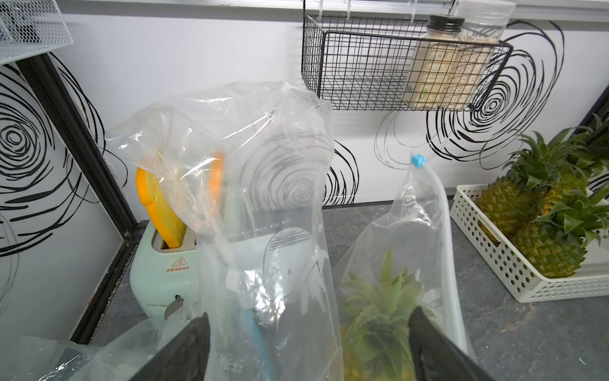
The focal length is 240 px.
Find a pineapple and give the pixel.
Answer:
(378, 327)

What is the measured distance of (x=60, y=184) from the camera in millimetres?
419

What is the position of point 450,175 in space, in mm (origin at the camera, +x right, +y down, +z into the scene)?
(423, -40, 678)

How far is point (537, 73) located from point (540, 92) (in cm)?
5.4

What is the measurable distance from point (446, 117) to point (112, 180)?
774mm

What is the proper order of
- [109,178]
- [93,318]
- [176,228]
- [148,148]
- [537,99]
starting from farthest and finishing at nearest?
[537,99], [109,178], [93,318], [176,228], [148,148]

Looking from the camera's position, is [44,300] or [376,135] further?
[376,135]

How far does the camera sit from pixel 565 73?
0.544 meters

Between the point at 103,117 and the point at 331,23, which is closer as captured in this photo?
the point at 331,23

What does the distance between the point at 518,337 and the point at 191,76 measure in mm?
709

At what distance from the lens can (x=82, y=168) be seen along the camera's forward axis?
0.464 meters

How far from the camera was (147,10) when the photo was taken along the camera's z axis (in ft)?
1.212

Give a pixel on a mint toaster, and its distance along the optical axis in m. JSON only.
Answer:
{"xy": [161, 268], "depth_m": 0.280}

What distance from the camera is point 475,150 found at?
638 mm

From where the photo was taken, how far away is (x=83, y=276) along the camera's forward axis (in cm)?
45.1

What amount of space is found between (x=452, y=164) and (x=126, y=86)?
2.551 feet

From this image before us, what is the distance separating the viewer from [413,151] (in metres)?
0.613

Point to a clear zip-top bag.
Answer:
(423, 220)

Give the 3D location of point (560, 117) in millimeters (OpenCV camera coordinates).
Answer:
(672, -181, 613)

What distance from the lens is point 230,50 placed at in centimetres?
41.6
